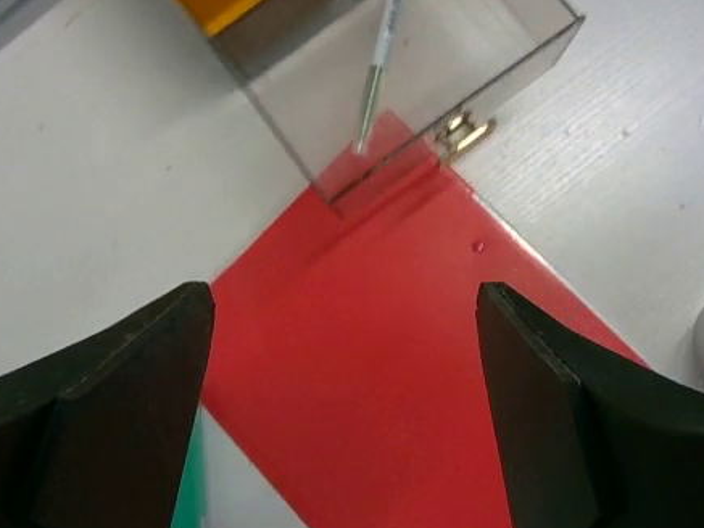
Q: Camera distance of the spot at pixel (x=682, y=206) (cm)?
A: 43.0
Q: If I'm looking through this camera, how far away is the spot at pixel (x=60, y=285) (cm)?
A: 47.3
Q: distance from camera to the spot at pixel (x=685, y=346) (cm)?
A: 42.6
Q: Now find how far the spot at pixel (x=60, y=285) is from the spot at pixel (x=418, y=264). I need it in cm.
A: 26.6
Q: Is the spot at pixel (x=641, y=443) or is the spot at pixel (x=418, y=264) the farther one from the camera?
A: spot at pixel (x=418, y=264)
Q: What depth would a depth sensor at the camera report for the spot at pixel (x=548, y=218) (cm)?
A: 43.9
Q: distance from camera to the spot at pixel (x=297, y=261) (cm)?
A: 45.0
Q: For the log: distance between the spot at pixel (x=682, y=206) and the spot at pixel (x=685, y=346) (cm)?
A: 9.7
